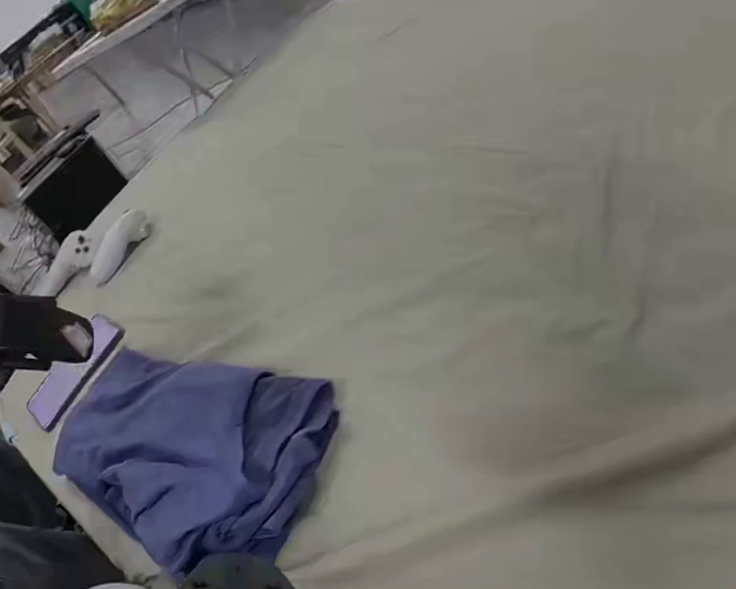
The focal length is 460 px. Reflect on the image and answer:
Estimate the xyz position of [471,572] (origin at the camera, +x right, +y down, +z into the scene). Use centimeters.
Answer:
(7.8, 17.3, 26.1)

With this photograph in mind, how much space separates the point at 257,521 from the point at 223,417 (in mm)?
95

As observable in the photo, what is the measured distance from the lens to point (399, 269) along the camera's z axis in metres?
0.455

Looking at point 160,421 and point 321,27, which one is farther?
point 321,27

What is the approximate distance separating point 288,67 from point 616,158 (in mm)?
723

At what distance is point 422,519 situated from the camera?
294mm

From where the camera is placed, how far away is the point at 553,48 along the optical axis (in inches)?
26.89

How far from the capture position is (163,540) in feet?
0.940

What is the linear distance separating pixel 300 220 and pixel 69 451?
14.68 inches

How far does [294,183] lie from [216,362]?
11.27 inches

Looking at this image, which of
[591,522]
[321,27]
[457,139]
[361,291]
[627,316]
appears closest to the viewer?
[591,522]

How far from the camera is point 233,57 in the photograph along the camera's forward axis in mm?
3004

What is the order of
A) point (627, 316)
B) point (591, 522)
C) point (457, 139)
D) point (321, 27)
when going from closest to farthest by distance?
1. point (591, 522)
2. point (627, 316)
3. point (457, 139)
4. point (321, 27)

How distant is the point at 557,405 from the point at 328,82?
2.322ft

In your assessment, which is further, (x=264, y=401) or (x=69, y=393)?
(x=69, y=393)

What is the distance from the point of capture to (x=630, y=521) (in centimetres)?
25.7

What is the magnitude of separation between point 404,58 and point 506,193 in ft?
1.456

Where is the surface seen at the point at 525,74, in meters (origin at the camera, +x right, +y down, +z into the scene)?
(0.253, -0.331, 0.642)

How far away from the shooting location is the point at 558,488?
285 mm

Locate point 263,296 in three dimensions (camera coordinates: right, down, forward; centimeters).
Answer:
(-11.1, 0.1, 48.5)

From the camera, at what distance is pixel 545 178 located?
0.485 metres

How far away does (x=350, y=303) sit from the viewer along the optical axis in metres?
0.444
